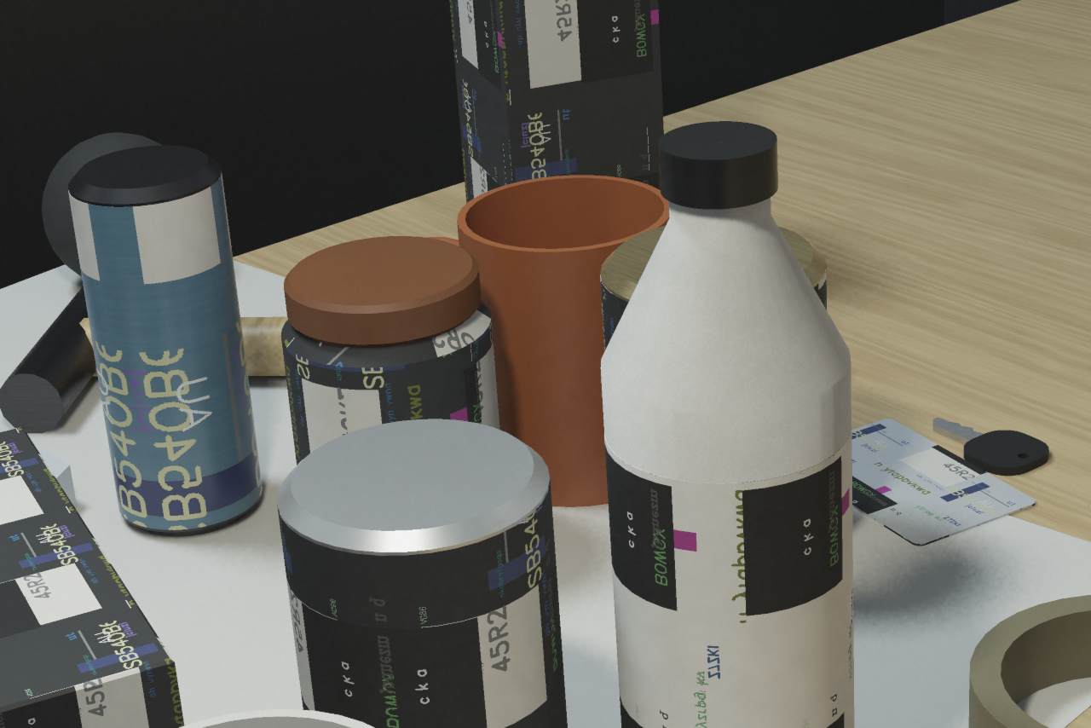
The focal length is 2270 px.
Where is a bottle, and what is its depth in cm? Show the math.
Pixel: (729, 460)
Edge pixels: (604, 427), (850, 423)
Apparent span = √((850 − 604)² + (427 − 423)²) = 246 px
Real span ≈ 6.4 cm
Distance = focal length × real span ÷ apparent span = 2270 × 6.4 ÷ 246 = 59.1 cm
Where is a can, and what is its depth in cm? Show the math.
Pixel: (167, 338)
Edge pixels: (139, 146), (199, 533)
Apparent span = √((199 − 139)² + (533 − 146)²) = 392 px
Real span ≈ 14.0 cm
Distance = focal length × real span ÷ apparent span = 2270 × 14.0 ÷ 392 = 81.1 cm
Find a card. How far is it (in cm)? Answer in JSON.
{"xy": [923, 485], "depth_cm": 82.0}
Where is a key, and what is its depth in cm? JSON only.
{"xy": [996, 448], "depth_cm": 83.8}
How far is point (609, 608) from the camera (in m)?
0.757
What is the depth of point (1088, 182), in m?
1.094
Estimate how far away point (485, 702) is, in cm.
60.5
